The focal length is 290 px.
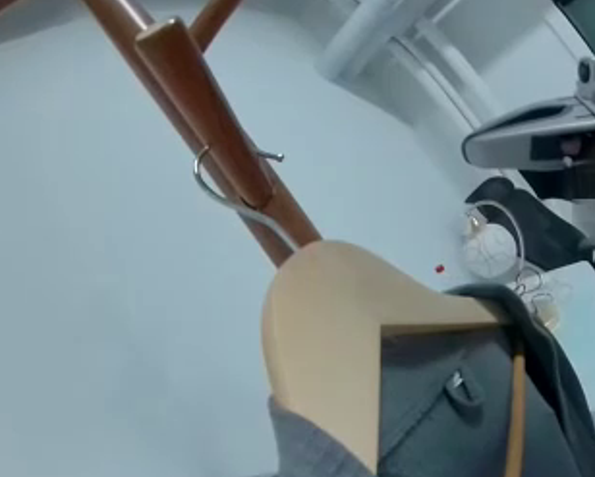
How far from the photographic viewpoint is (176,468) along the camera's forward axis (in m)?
0.417

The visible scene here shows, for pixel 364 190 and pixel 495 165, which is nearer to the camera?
pixel 495 165

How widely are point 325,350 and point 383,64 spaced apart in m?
1.992

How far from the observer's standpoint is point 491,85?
1.439m

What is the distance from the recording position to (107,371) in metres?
0.468

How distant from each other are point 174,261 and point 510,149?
64.0cm

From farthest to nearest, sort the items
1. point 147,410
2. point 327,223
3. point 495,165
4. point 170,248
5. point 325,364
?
point 327,223
point 170,248
point 147,410
point 495,165
point 325,364

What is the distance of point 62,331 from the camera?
0.471m

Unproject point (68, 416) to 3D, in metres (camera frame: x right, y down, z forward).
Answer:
(-0.431, 0.285, 0.392)

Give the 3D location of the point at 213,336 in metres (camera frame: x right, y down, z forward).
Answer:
(-0.186, 0.205, 0.596)

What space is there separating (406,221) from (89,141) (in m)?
1.117

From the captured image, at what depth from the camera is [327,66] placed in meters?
1.463

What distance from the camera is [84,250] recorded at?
0.572 meters

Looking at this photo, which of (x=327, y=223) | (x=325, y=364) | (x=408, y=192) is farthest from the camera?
(x=408, y=192)

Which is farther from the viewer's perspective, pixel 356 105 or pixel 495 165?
pixel 356 105

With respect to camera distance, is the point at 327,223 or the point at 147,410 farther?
the point at 327,223

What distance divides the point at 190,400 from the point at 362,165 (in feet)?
3.554

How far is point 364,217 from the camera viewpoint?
1075 millimetres

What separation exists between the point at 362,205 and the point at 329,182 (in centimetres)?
14.9

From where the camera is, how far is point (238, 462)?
46.7 centimetres

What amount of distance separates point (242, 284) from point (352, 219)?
0.503 metres

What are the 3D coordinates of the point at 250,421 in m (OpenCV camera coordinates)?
(-0.109, 0.377, 0.526)

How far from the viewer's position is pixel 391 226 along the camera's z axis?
112.9 cm
